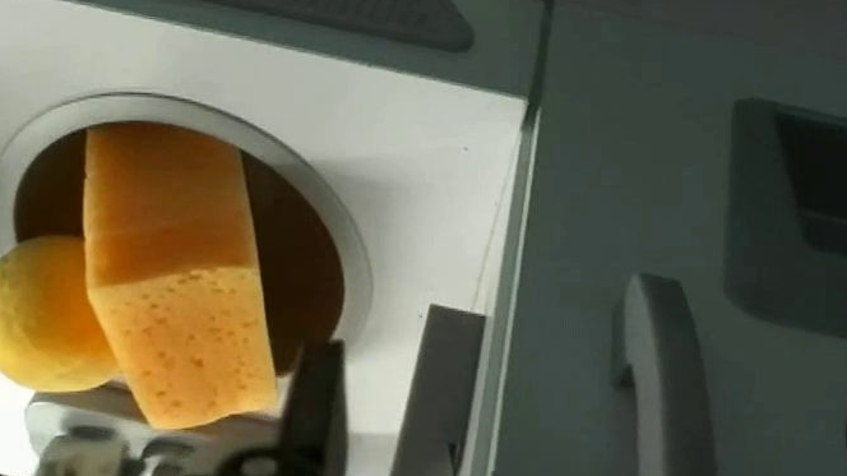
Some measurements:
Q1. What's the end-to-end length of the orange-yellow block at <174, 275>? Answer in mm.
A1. The estimated length of the orange-yellow block at <174, 275> is 120 mm.

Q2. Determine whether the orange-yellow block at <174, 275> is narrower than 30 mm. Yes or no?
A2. No.

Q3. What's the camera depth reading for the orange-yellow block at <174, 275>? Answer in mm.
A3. The orange-yellow block at <174, 275> sits 324 mm from the camera.

